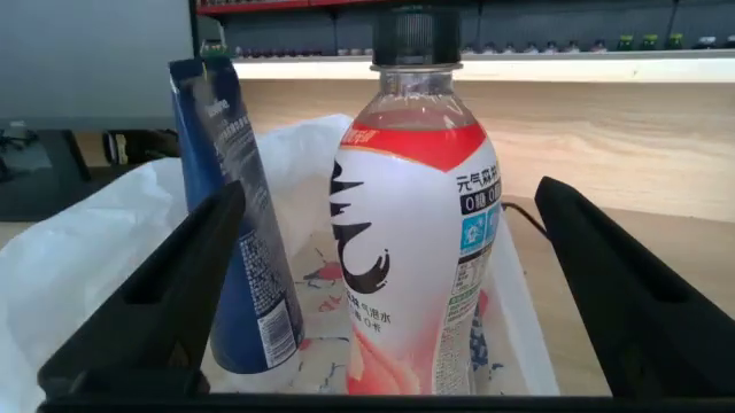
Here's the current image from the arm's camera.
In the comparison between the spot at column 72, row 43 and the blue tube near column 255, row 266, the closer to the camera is the blue tube near column 255, row 266.
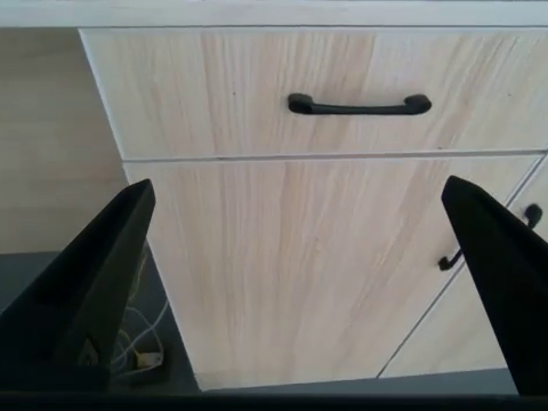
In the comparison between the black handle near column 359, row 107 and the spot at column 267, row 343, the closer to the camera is the black handle near column 359, row 107.
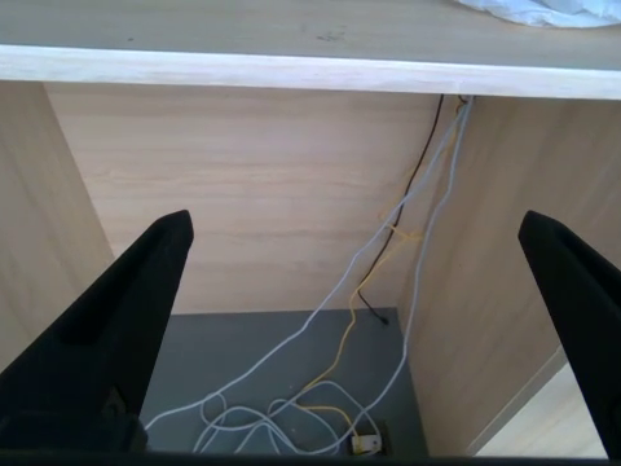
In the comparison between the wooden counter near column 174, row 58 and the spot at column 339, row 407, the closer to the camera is the wooden counter near column 174, row 58.
